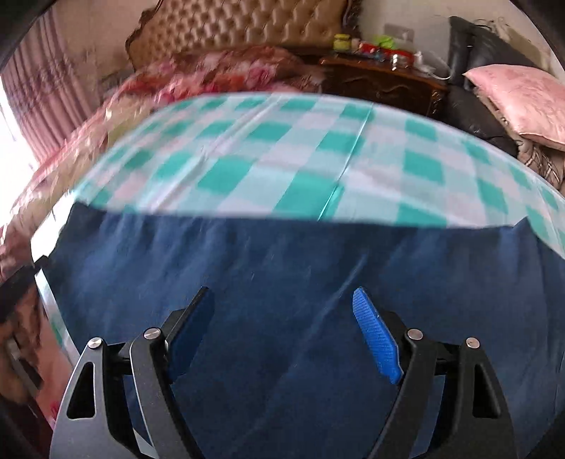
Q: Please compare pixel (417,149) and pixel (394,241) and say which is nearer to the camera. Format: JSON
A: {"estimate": "pixel (394,241)"}
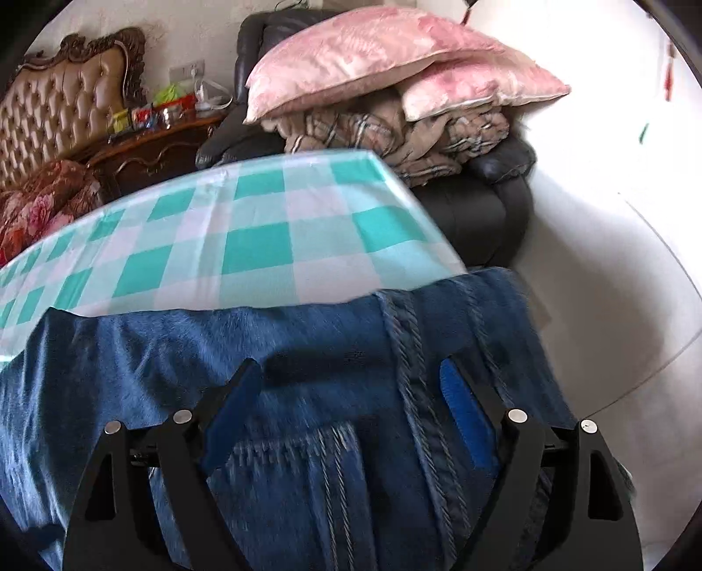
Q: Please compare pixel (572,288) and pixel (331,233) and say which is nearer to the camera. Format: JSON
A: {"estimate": "pixel (331,233)"}
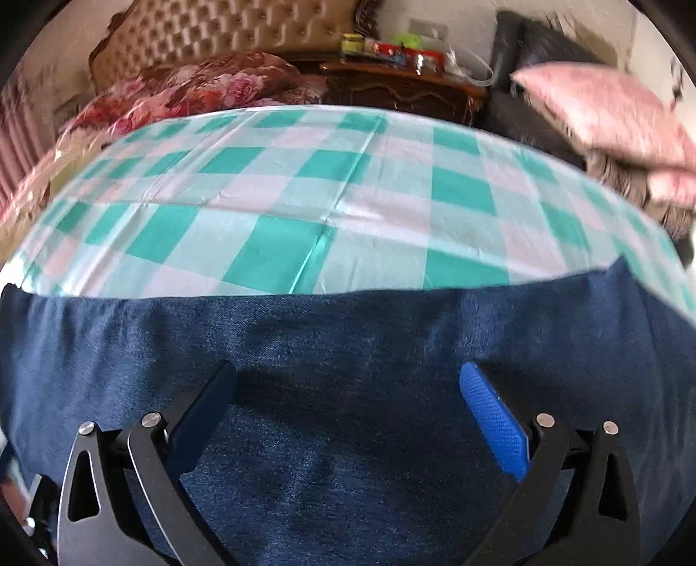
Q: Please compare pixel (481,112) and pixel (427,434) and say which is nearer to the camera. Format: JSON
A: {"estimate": "pixel (427,434)"}
